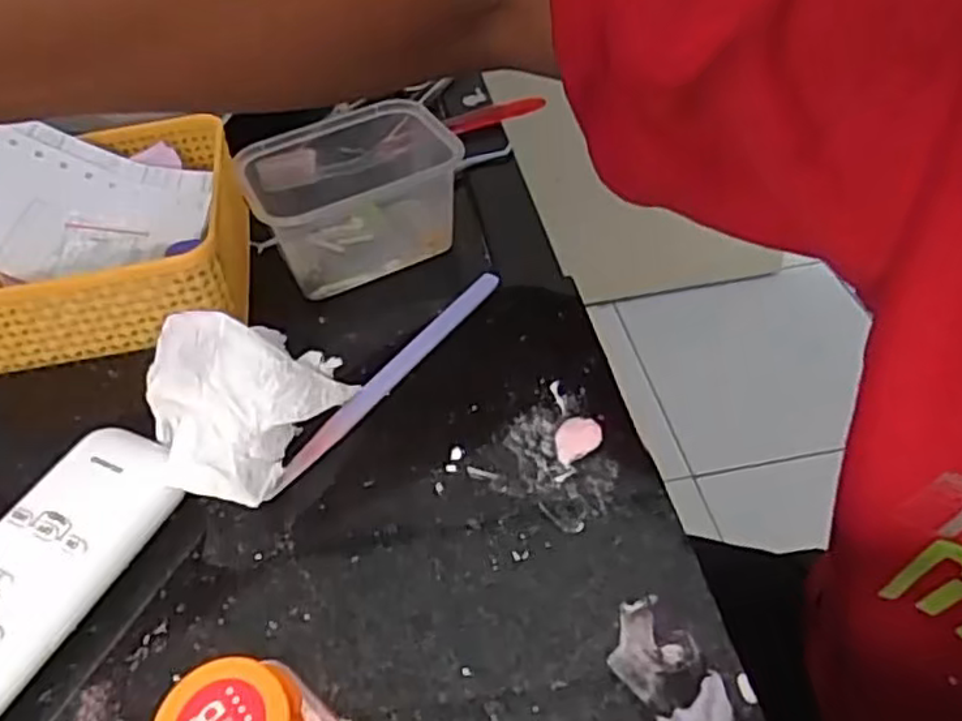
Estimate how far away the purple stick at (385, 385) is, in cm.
32.7
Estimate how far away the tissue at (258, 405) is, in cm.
28.2
